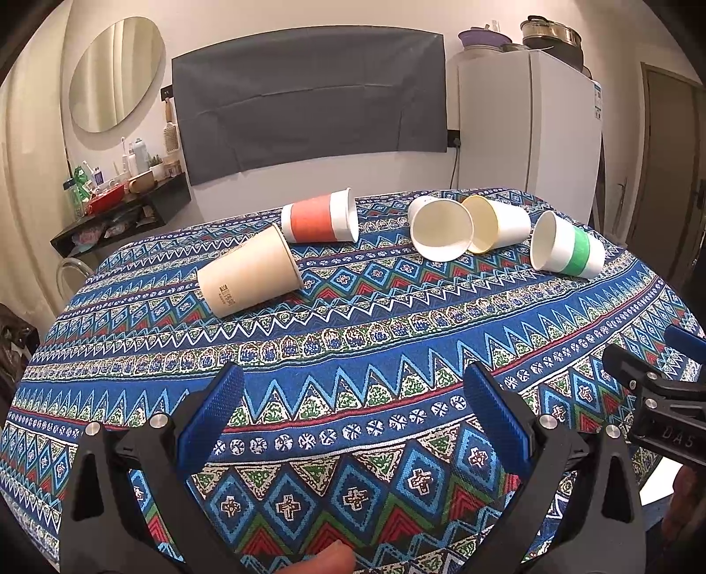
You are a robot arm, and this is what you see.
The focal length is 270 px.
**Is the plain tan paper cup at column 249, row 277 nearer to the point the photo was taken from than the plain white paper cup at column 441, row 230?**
Yes

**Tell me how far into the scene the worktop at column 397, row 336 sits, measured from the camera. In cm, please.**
21.2 centimeters

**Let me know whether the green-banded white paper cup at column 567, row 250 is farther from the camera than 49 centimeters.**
No

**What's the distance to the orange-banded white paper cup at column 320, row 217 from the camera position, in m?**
0.318 meters

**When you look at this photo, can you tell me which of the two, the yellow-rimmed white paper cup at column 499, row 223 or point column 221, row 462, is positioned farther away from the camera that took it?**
The yellow-rimmed white paper cup at column 499, row 223

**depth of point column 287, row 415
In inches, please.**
6.2 inches

